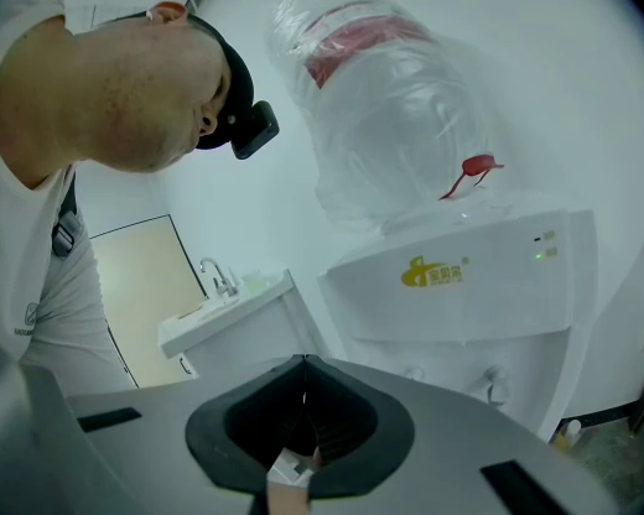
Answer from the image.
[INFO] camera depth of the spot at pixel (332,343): 70.9 cm
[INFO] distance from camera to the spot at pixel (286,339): 67.6 cm
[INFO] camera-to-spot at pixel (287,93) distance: 47.4 cm
